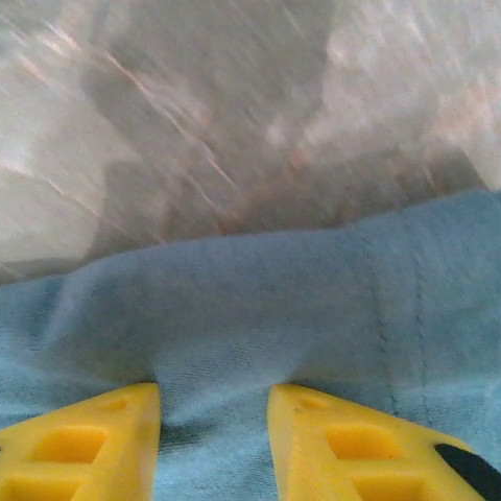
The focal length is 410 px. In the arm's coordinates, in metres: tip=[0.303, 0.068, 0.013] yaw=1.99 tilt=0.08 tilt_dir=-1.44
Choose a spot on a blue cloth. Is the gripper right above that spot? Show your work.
Blue cloth: at (405, 312)
Going straight down, the gripper lands at: (215, 400)
Error right in the picture ≈ 0.036 m
Error up in the picture ≈ 0.027 m
Picture right, in the arm's axes = (cos(yaw), sin(yaw)) = (cos(1.99), sin(1.99)) = (-0.407, 0.913)
Picture up, in the arm's axes = (-sin(yaw), cos(yaw)) = (-0.913, -0.407)
Move = error right * picture right + error up * picture up = 0.036 * (-0.407, 0.913) + 0.027 * (-0.913, -0.407) = (-0.039, 0.022) m
Goal = tip + move = (0.303, 0.068) + (-0.039, 0.022) = (0.264, 0.090) m
Distance to move = sqrt((-0.039)^2 + 0.022^2) = 0.045 m
Lined up (within 0.02 m)? 0.045 >= 0.02, so no
